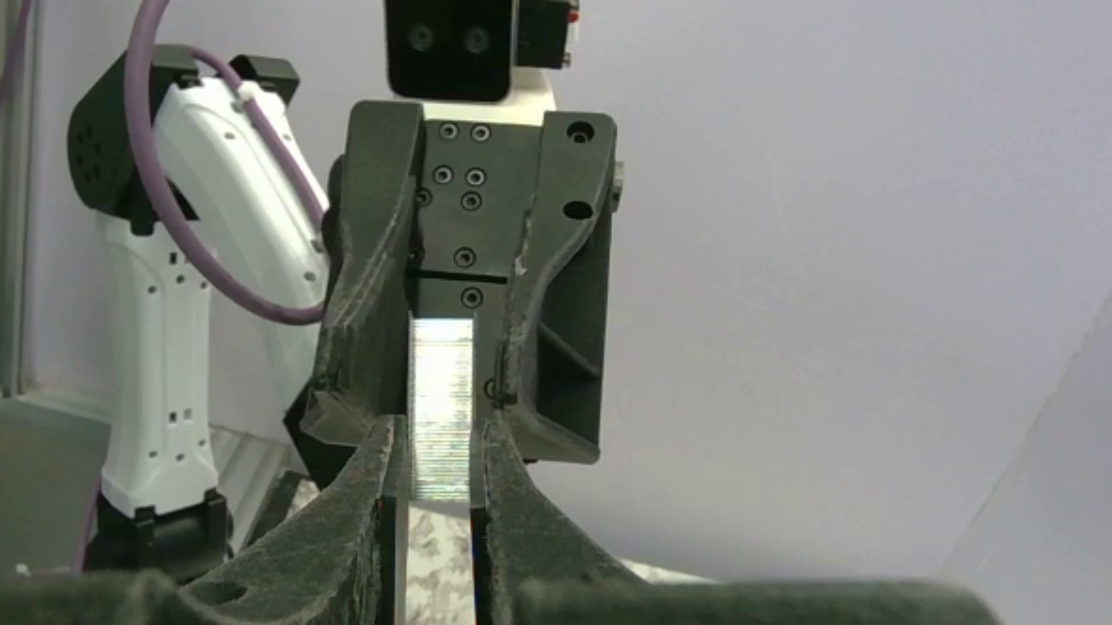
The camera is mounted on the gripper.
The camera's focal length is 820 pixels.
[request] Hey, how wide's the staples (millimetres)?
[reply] about 11 millimetres
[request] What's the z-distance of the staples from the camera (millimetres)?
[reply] about 143 millimetres
